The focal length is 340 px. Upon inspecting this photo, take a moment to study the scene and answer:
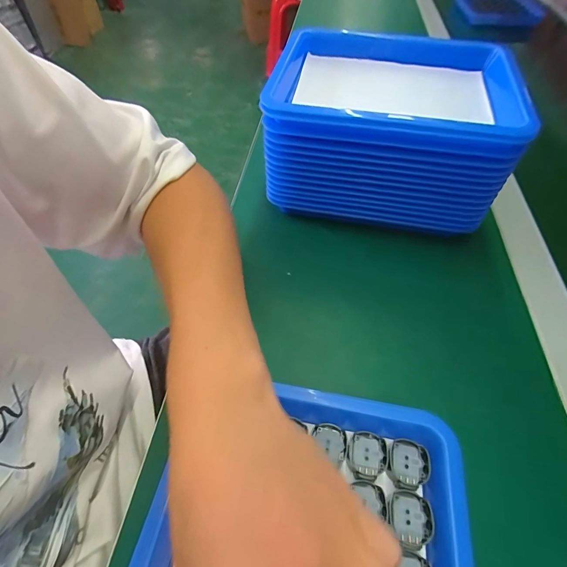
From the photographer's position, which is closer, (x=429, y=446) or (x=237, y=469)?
(x=237, y=469)

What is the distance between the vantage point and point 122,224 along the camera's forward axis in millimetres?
271

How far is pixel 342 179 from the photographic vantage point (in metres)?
0.31

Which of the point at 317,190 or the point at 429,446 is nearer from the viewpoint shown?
the point at 429,446

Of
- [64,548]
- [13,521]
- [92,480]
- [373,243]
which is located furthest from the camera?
[373,243]

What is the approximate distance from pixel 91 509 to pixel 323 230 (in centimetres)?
31.8

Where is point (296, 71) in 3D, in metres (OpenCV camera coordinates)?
(0.015, -0.244, 0.396)

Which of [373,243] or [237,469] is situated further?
[373,243]

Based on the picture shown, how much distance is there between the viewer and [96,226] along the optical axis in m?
0.25

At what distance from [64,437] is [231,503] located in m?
0.17

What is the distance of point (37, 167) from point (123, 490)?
0.828 feet

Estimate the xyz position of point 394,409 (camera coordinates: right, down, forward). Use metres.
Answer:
(0.073, 0.083, 0.228)

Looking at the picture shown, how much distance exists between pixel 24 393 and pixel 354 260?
0.30 metres

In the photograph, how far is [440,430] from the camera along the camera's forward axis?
218 millimetres

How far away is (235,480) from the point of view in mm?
143

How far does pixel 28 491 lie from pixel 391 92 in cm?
50.4

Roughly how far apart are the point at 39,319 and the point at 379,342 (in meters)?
0.31

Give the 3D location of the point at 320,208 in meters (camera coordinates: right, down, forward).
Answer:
(0.037, -0.076, 0.349)

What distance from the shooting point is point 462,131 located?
0.26 meters

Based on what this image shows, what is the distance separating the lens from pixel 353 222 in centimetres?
35.5

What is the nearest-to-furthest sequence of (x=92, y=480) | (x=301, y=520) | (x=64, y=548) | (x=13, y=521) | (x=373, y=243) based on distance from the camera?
(x=301, y=520), (x=13, y=521), (x=64, y=548), (x=92, y=480), (x=373, y=243)

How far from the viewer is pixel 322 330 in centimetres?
39.5

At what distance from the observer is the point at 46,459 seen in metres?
0.23
